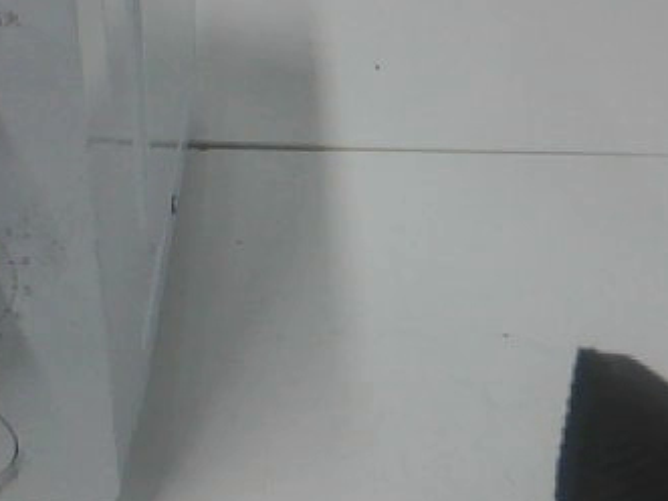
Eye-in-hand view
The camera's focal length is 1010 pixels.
distance camera to point (x=366, y=350):
42.9cm.
nearest to cam (point (x=350, y=299)|point (x=447, y=63)):
Point (x=350, y=299).
point (x=529, y=114)-point (x=564, y=340) closer to camera:
Point (x=564, y=340).
real distance point (x=564, y=340) to point (x=350, y=299):
9.3cm.
nearest pick (point (x=558, y=352), point (x=386, y=17)):
Point (x=558, y=352).
distance between point (x=529, y=114) and point (x=558, y=352):
21.1cm.
